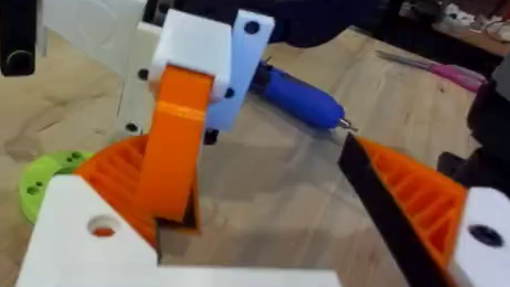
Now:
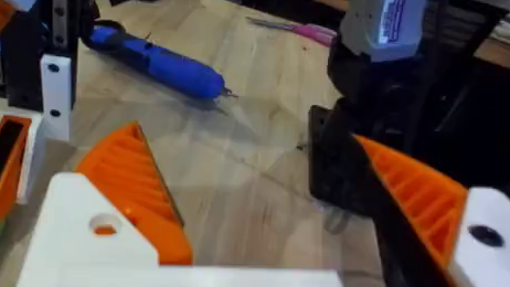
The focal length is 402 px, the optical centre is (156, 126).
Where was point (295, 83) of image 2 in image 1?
[425, 125]
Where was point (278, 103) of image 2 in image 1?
[402, 143]
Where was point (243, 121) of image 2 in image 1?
hidden
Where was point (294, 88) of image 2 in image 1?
[423, 131]
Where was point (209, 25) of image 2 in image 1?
[333, 55]
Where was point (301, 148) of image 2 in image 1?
hidden
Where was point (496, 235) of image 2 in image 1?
on the gripper
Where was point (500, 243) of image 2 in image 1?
on the gripper
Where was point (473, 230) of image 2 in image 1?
on the gripper
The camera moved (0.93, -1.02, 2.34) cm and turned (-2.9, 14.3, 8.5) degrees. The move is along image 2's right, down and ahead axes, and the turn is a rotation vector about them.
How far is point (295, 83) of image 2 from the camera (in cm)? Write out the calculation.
Match in image 1: (425, 125)
Lens distortion: small
Corrected for the turn = (425, 125) rotated by (2.9, -14.3, -8.5) degrees = (295, 78)
Parallax in y = 78 - 83 = -5 px, too small to triangulate
Estimated depth: about 64.7 cm
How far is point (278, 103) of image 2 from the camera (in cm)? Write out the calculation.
Match in image 1: (402, 143)
Lens distortion: small
Corrected for the turn = (402, 143) rotated by (2.9, -14.3, -8.5) degrees = (279, 96)
Parallax in y = 96 - 103 = -7 px, too small to triangulate
Estimated depth: about 58.1 cm
